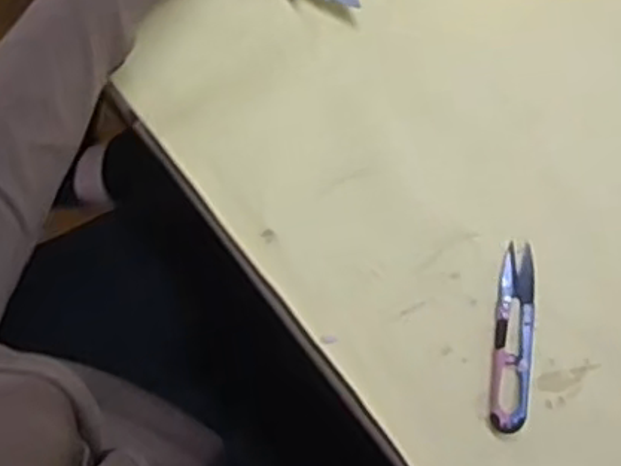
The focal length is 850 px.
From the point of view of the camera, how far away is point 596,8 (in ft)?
1.629

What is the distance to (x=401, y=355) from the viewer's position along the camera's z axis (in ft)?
1.535

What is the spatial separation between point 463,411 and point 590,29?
0.763 ft

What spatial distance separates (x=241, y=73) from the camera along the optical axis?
0.493 m

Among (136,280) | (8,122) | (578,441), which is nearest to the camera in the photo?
(8,122)

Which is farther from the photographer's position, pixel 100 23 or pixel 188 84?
pixel 188 84

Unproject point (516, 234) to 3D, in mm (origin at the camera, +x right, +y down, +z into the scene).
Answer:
(116, 0, 480)

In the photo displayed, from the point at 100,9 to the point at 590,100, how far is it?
0.914ft

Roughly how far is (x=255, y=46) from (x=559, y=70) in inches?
7.03

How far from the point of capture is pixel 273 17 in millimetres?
502

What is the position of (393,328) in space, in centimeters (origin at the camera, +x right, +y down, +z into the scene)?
(4.6, 5.1, 47.1)

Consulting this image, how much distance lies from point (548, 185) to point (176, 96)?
0.219 meters

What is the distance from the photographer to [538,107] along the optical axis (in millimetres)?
491

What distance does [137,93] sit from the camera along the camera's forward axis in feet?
1.601

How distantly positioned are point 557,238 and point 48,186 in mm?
275

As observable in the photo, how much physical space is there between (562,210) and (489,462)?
0.143 meters

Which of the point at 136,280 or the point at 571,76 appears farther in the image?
the point at 136,280

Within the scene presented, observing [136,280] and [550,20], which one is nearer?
[550,20]

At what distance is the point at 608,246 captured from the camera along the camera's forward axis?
1.559ft

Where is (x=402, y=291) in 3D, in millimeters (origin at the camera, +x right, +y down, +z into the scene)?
(51, 32, 476)

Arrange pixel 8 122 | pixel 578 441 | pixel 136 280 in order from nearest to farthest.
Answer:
pixel 8 122 → pixel 578 441 → pixel 136 280

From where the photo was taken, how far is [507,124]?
49.2 centimetres

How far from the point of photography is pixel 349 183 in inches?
19.24
